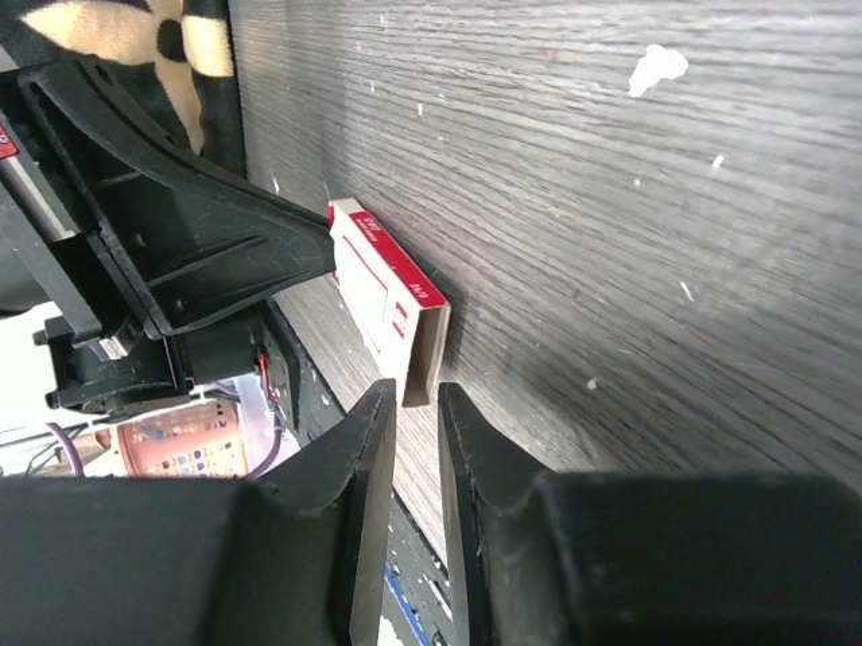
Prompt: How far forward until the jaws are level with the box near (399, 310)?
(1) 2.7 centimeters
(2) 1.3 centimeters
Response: (1) 2.7 centimeters

